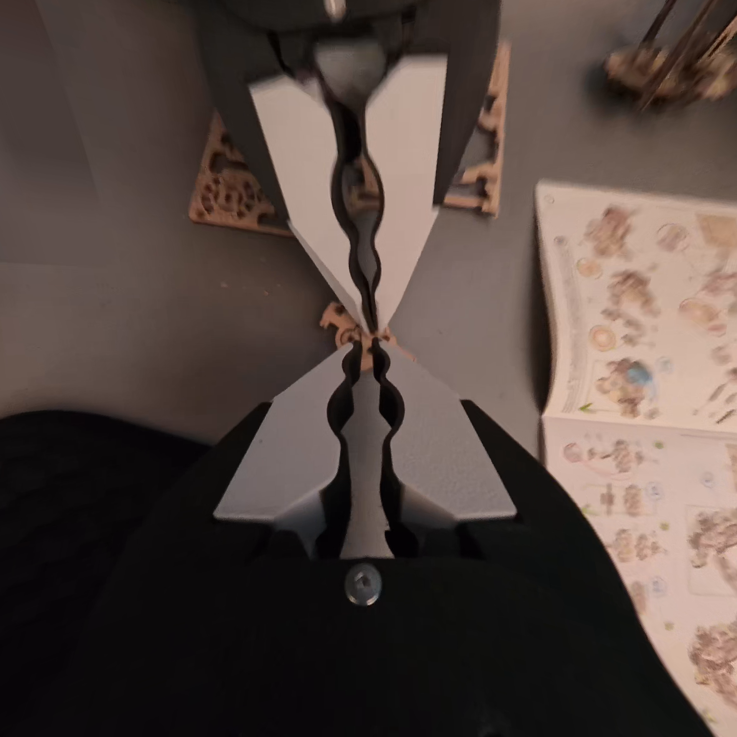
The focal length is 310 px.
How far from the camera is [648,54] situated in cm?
19.8

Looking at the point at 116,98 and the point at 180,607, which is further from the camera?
the point at 116,98

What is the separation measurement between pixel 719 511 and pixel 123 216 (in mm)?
375

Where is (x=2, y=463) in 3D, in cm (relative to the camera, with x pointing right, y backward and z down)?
(-16.2, -13.7, 4.2)

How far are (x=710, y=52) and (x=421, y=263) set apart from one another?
218 millimetres

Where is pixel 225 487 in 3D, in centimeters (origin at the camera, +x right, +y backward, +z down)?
(-3.2, -7.0, 2.7)

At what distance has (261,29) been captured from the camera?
0.297 ft

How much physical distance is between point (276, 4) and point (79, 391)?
18.6 cm

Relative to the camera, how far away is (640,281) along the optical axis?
0.182m

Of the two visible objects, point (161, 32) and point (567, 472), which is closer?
point (567, 472)

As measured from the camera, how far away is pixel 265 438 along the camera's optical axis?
0.083 meters

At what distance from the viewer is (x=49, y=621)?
0.421ft

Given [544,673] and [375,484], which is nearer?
[544,673]

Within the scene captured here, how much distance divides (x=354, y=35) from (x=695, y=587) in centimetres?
28.9

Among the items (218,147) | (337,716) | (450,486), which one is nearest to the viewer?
(337,716)

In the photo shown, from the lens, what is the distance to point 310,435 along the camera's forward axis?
0.084 metres

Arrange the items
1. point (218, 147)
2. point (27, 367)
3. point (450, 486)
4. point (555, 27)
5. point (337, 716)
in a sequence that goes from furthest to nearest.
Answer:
point (555, 27) > point (218, 147) > point (27, 367) > point (450, 486) > point (337, 716)

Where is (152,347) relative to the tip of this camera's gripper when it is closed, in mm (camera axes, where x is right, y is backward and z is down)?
(-116, -15, 2)

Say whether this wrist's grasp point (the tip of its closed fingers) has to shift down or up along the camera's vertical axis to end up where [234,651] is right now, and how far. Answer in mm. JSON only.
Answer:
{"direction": "down", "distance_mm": 53}

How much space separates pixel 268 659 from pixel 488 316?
7.07 inches

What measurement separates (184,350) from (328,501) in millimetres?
141

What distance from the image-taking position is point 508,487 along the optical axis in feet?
0.228

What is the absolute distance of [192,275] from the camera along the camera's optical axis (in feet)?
0.579

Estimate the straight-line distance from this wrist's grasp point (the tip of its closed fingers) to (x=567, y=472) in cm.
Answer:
13.1

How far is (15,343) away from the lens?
16.4 cm

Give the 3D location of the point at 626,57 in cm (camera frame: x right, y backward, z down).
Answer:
(17.2, -20.6, -20.8)

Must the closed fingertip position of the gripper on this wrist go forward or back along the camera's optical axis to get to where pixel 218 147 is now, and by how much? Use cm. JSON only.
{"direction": "forward", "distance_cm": 3.3}
